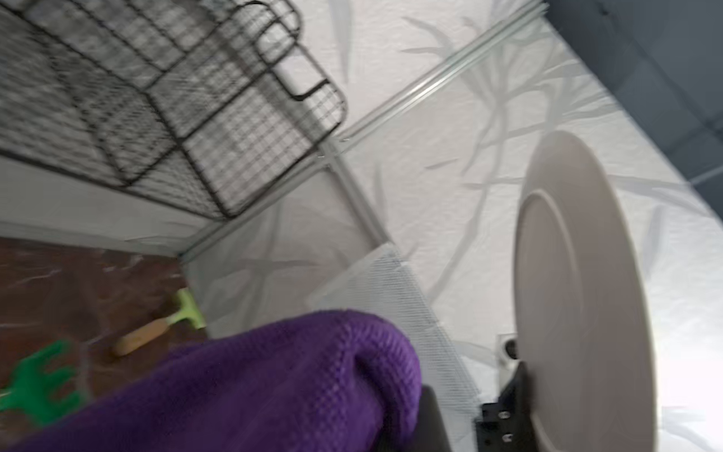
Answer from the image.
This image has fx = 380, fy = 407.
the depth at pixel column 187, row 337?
0.714 m.
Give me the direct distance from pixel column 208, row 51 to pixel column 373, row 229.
0.450 m.
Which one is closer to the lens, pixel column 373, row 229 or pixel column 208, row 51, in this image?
Pixel column 208, row 51.
